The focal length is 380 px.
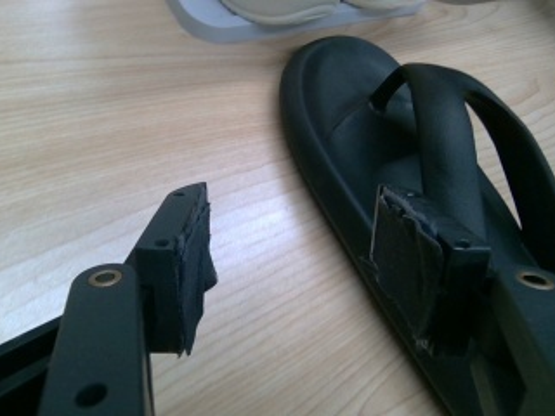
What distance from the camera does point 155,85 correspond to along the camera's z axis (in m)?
0.201

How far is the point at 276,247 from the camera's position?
7.33 inches

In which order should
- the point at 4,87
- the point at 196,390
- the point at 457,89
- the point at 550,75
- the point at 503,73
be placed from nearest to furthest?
the point at 196,390
the point at 4,87
the point at 457,89
the point at 503,73
the point at 550,75

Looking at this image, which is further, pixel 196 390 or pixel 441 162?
pixel 441 162

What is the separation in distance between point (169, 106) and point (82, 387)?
174 millimetres

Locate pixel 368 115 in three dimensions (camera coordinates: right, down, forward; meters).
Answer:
(0.055, -0.057, 0.233)

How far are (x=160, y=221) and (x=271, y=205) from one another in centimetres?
11.4

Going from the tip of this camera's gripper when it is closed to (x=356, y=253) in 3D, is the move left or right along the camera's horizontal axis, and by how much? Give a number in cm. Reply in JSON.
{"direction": "right", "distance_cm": 3.5}

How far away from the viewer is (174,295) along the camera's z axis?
7.5 cm

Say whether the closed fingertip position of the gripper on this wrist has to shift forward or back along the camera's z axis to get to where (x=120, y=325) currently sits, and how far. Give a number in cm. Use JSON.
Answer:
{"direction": "back", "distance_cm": 5.4}

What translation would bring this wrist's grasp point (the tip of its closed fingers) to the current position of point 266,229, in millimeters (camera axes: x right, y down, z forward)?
(-9, 9, 76)

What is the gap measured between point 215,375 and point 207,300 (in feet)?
0.099

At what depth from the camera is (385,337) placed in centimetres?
18.7

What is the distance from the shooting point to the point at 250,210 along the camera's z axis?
190 mm

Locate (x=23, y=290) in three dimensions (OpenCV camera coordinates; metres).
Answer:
(-0.097, 0.031, 0.137)

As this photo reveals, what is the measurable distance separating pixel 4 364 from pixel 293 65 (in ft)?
0.679

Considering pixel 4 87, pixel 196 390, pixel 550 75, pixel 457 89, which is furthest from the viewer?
pixel 550 75

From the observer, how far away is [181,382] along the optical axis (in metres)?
0.144

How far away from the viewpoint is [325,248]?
7.73 inches

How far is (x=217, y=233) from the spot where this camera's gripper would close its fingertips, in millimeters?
73

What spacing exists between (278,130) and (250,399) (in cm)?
14.1

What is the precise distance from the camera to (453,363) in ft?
0.547

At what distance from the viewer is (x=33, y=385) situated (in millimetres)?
59

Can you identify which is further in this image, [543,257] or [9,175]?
[543,257]

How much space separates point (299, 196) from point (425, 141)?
0.068 metres

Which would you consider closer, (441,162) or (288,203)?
(441,162)

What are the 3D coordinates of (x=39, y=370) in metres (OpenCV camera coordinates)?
(-0.040, 0.027, 0.061)
